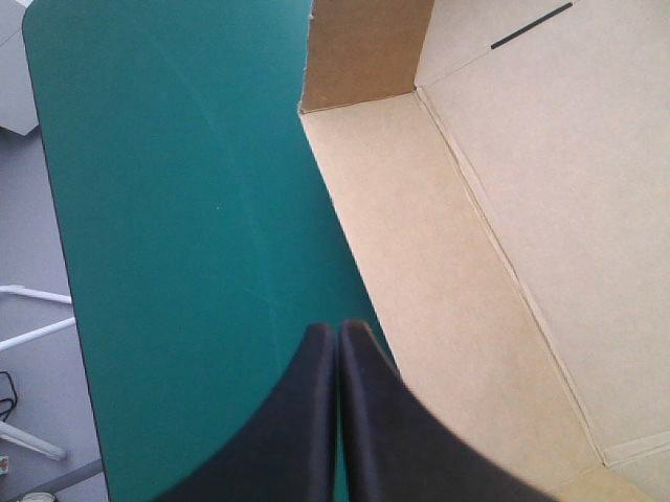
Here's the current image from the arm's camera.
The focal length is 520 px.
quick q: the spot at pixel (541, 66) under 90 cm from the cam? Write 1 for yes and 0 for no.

1

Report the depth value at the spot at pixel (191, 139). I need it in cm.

48.2 cm

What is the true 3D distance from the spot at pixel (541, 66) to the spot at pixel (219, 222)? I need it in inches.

11.1 in

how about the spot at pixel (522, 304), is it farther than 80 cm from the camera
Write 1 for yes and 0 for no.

0

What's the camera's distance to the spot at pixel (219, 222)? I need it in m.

0.451 m

